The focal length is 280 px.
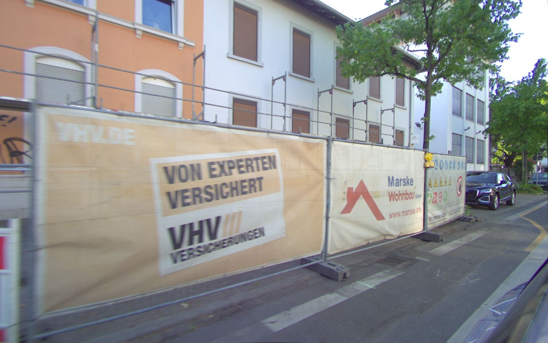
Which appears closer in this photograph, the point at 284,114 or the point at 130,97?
the point at 130,97

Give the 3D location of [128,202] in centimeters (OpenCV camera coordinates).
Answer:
(-127, 29, 254)

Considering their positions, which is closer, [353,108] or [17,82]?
[17,82]

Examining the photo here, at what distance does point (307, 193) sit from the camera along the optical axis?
13.2 ft

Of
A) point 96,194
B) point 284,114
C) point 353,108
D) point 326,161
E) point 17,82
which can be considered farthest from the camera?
point 353,108

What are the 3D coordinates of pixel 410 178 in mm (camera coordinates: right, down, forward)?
(2911, 205, 5864)

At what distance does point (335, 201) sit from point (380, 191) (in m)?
1.25

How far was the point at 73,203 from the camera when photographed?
7.56 ft

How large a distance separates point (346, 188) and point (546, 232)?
6.02 meters

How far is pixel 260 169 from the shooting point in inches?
136

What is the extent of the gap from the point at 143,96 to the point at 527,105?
24145 millimetres

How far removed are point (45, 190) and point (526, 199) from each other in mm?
19955

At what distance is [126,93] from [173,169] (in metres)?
6.12

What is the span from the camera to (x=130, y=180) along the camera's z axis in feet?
8.40

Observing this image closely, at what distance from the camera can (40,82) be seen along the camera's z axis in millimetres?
6742

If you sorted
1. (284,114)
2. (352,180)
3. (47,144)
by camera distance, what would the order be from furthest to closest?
(284,114) > (352,180) > (47,144)

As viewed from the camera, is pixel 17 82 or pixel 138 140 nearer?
pixel 138 140

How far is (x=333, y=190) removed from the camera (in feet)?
14.4

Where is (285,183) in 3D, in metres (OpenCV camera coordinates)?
(0.20, 0.20, 3.73)

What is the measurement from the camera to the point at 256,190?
3373 mm

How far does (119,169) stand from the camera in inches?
98.5

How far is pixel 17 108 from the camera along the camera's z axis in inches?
236

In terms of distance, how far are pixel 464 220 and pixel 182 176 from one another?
8.94 meters
